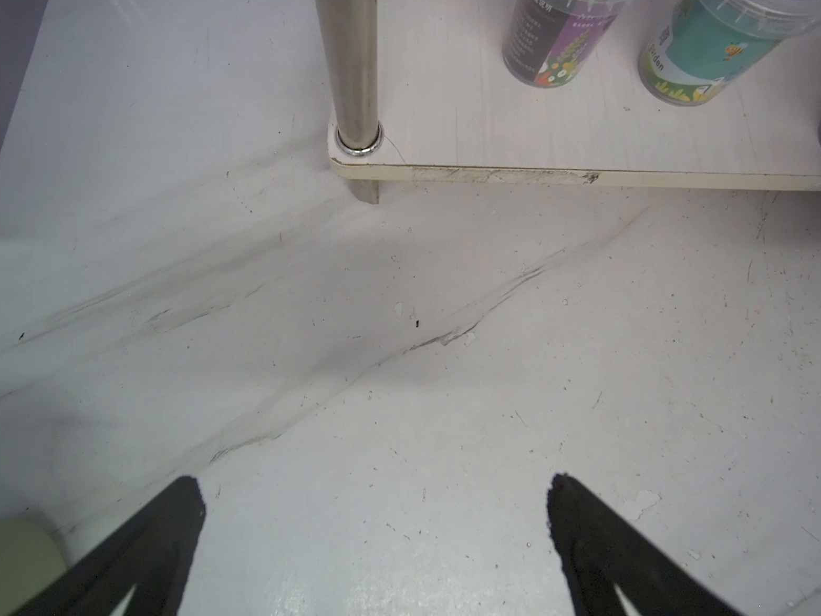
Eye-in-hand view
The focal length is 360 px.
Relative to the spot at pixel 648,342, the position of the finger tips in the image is lower.
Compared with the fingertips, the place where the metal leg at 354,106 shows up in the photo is higher.
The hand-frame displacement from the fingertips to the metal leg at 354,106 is 13 mm to the left, 87 mm up and 149 mm forward.
